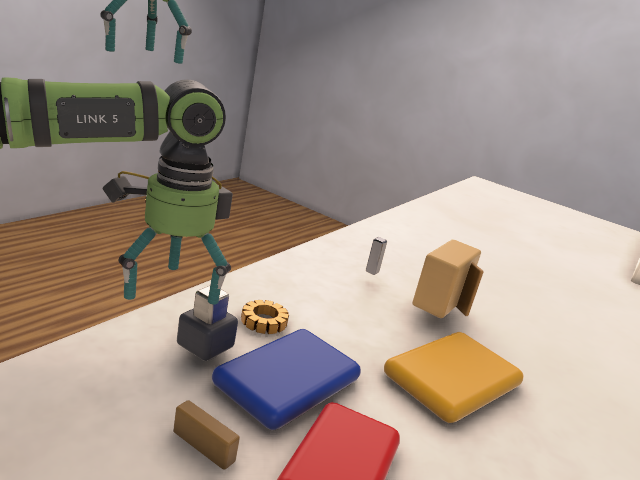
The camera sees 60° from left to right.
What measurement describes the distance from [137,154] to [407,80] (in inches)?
61.62

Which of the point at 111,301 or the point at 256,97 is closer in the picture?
the point at 111,301

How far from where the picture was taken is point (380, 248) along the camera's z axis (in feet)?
3.375

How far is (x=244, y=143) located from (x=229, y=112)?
27.1 centimetres

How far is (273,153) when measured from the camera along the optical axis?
12.231 feet

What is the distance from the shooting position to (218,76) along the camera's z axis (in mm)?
3443

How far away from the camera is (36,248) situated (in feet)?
8.178

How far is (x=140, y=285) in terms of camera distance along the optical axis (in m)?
2.379

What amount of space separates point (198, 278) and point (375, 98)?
1.490 meters

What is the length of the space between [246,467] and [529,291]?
793mm

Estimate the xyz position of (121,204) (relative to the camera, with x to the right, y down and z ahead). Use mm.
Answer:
(-1109, -198, 3125)

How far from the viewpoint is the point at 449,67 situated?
2.951 metres

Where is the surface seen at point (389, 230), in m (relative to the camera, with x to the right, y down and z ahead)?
(0.168, -0.023, 1.354)

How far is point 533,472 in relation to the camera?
2.236 ft

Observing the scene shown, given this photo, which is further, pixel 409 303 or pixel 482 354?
pixel 409 303

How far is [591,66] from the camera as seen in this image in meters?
2.587

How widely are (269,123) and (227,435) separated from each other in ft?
10.690

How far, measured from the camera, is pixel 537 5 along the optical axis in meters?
2.654

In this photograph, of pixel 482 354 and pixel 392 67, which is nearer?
pixel 482 354

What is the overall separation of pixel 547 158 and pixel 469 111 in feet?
1.533

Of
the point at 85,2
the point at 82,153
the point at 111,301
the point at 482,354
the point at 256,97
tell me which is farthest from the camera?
the point at 256,97

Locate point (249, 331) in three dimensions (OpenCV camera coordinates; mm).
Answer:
(-106, 137, 839)

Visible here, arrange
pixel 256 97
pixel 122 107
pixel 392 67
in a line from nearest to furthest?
pixel 122 107
pixel 392 67
pixel 256 97
